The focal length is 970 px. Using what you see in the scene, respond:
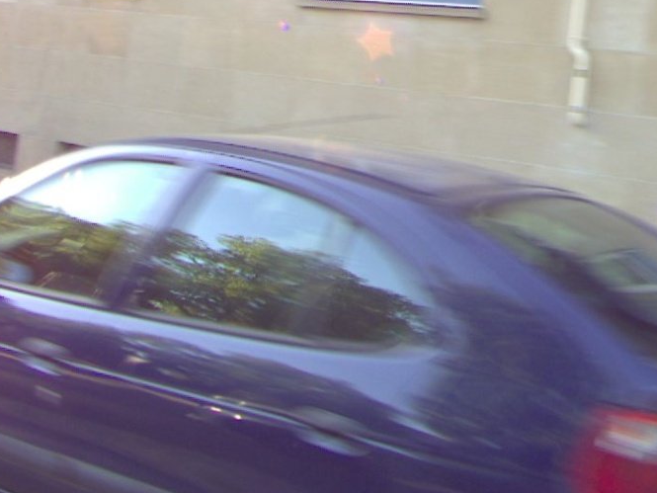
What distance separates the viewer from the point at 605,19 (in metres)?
6.99

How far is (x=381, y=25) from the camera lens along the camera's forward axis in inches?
322

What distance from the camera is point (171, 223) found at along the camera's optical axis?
116 inches

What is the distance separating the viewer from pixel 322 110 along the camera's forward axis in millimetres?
8589

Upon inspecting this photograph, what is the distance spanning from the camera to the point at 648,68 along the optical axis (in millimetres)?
6820

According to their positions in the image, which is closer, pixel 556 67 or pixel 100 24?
pixel 556 67

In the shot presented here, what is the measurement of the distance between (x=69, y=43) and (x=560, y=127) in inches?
222

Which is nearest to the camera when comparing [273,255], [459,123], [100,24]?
[273,255]

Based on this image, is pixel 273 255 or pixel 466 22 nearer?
pixel 273 255

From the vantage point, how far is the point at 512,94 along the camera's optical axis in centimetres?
748

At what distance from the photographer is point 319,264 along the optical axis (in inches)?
171

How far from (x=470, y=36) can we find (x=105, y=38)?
423 centimetres

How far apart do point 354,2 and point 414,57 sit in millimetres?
900

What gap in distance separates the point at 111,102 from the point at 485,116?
4.24m

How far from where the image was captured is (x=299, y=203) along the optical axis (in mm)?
2756

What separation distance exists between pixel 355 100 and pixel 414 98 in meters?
0.60

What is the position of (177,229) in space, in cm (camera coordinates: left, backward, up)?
(42, -290, 5)

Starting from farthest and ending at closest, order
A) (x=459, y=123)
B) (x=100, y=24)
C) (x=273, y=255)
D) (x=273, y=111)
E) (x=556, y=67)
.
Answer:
(x=100, y=24), (x=273, y=111), (x=459, y=123), (x=556, y=67), (x=273, y=255)

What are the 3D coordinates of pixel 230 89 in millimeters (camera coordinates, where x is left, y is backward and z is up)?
(883, -9226, 1411)

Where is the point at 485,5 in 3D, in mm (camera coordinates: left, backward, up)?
(-1261, -7621, 1857)

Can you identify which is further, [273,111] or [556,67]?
[273,111]

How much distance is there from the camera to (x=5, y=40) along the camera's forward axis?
36.5ft

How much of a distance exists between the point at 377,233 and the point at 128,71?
7.95 m
